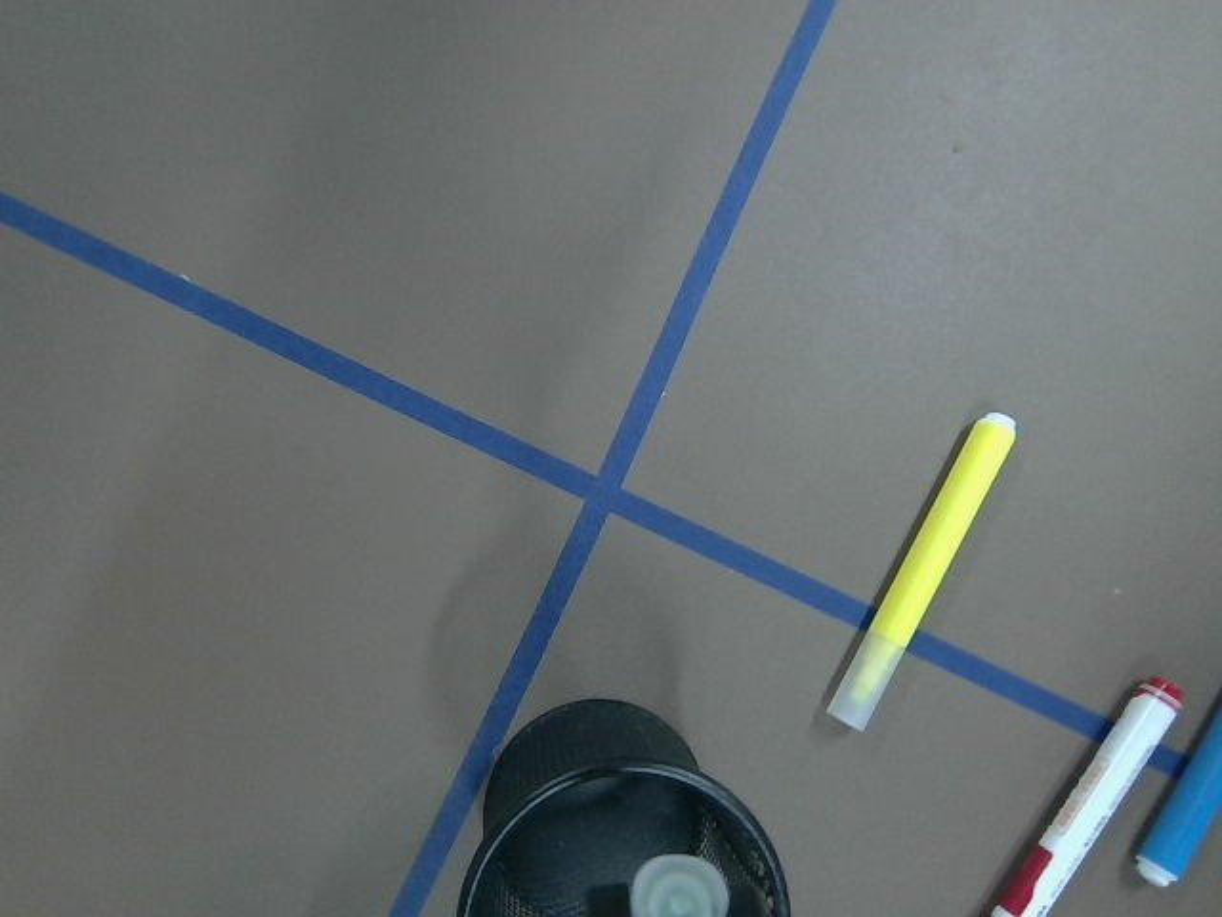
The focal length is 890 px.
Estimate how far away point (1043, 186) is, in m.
0.361
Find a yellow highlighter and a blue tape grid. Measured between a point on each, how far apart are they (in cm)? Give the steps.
Yellow highlighter: at (974, 472), depth ≈ 34.0 cm
Blue tape grid: at (604, 495), depth ≈ 33.5 cm
Offset across the image ≈ 14.2 cm
Depth offset = 34.0 - 33.5 = 0.5 cm
Straight-line distance = sqrt(offset across the image^2 + depth offset^2) = sqrt(14.2^2 + 0.5^2) = 14.2 cm
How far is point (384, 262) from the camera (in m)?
0.332
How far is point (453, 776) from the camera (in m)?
0.323
